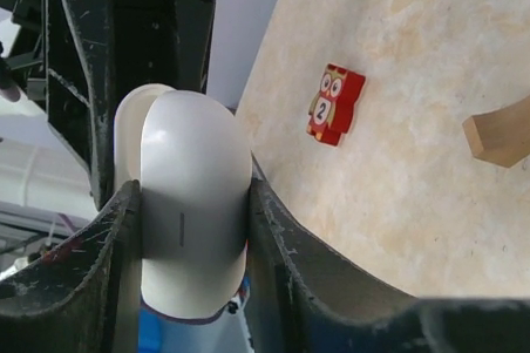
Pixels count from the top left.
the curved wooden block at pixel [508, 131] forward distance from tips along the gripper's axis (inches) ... 3.5
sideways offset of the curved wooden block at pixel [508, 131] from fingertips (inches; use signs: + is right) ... +6.4
